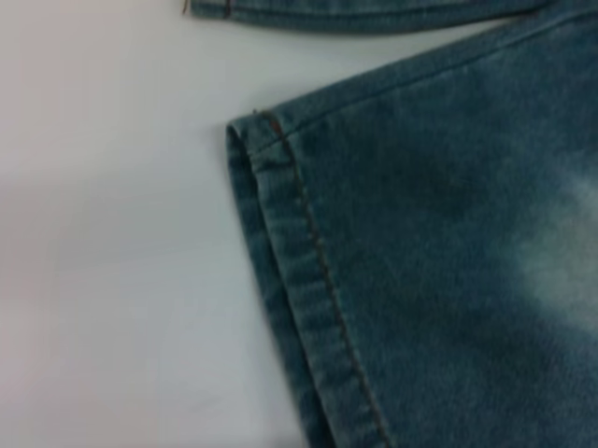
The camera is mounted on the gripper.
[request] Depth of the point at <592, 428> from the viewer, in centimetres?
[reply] 22.1 centimetres from the camera.
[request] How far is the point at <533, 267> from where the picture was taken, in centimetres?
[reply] 23.1 centimetres from the camera.
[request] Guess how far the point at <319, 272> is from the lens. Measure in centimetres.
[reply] Its depth is about 23.1 centimetres.
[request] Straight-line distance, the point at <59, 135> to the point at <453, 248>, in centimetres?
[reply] Around 17.1 centimetres, point to point.
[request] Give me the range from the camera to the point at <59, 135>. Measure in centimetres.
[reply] It's 24.3 centimetres away.
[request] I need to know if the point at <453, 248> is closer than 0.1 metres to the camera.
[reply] No.
